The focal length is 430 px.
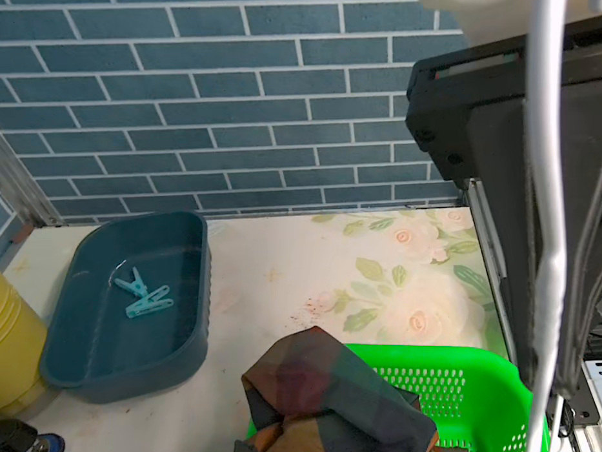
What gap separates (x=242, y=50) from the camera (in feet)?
2.086

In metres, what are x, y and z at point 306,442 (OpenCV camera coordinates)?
(0.009, 0.160, 0.356)

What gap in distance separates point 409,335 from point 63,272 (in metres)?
0.513

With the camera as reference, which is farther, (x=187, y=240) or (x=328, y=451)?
(x=187, y=240)

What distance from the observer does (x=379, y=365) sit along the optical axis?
42.9 cm

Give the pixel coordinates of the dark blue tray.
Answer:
(119, 369)

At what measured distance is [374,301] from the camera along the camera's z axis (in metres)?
0.597

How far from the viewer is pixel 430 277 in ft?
1.991

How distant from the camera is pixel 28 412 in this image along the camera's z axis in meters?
0.561

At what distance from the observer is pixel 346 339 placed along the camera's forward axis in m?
0.564

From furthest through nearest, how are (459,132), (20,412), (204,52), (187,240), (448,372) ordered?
(187,240) > (204,52) > (20,412) > (448,372) > (459,132)

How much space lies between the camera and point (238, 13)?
1.978 ft

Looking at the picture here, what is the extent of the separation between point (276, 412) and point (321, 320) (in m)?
0.213

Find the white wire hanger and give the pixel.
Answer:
[550,294]

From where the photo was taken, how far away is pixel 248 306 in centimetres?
63.2

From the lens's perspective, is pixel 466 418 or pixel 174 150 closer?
pixel 466 418

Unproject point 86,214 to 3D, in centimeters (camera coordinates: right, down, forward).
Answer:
(-35.2, -2.0, 87.2)

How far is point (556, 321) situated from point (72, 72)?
73.7 centimetres

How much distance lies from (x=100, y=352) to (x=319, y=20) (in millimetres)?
481
